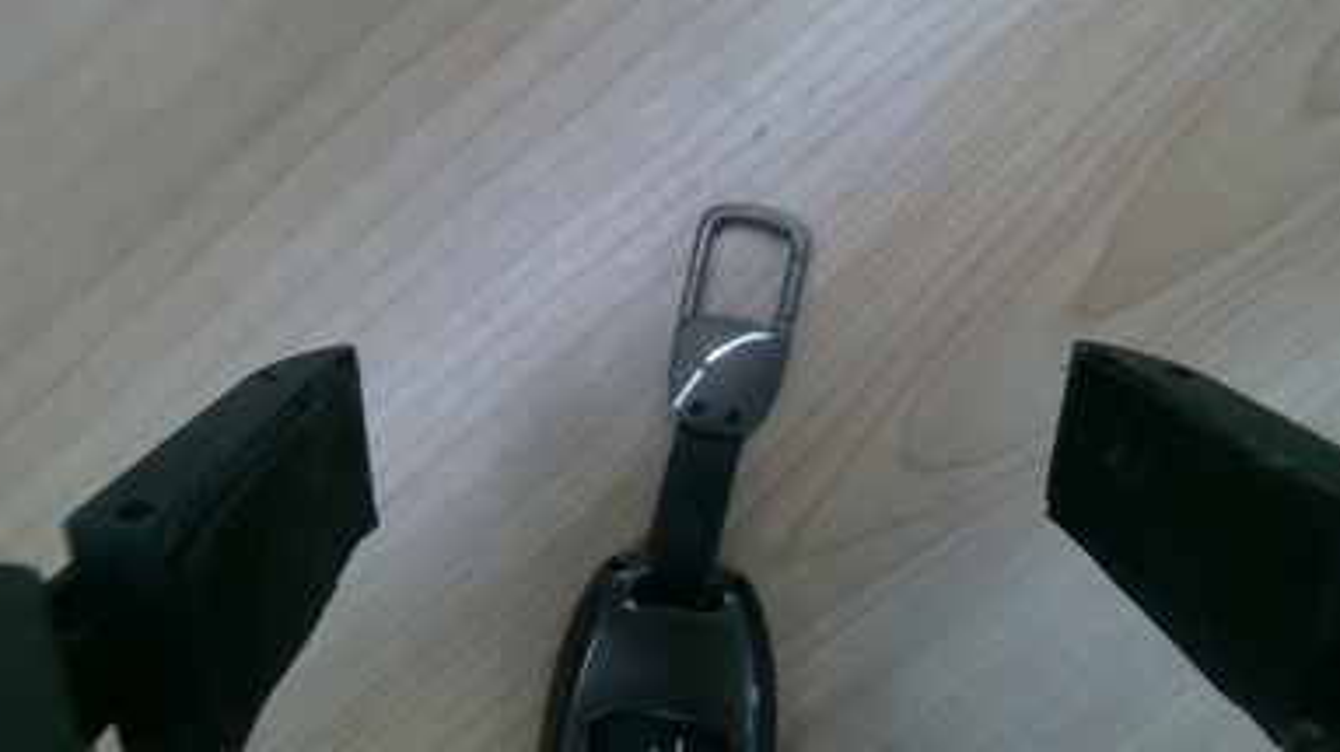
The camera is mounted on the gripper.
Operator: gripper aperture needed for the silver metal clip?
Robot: 2.0 cm.
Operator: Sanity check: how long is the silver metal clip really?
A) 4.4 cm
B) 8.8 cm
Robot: A)
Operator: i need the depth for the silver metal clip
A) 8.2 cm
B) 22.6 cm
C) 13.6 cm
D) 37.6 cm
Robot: C)
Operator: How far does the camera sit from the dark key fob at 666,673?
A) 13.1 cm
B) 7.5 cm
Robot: A)
